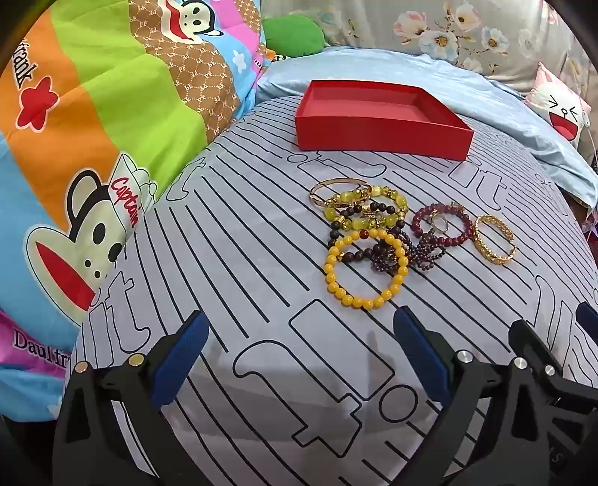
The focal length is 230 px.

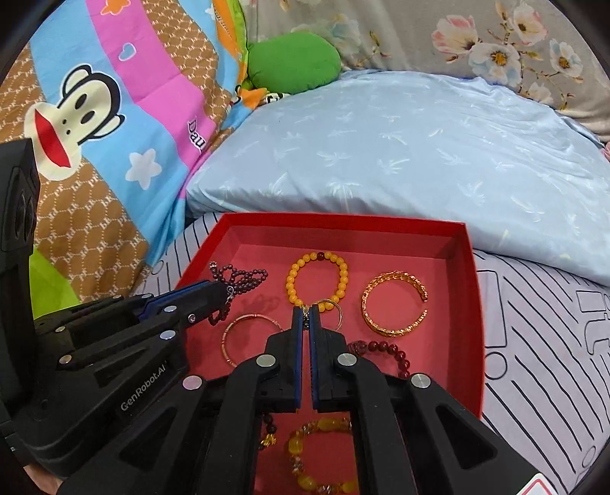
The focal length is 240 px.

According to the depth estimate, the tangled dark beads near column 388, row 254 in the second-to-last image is 16.7 centimeters from the camera.
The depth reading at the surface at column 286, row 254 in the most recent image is 24.6 centimeters.
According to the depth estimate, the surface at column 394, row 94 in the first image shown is 38.0 centimeters from the camera.
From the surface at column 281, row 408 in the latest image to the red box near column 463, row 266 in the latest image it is 16.6 centimeters.
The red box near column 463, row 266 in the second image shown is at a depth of 15.7 centimeters.
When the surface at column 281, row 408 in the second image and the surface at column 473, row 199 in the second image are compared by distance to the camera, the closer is the surface at column 281, row 408 in the second image.
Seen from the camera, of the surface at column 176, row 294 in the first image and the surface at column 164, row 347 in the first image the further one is the surface at column 176, row 294 in the first image.
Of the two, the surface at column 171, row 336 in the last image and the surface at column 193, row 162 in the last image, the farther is the surface at column 193, row 162 in the last image.
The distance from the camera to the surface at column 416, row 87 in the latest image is 51.9 centimeters.
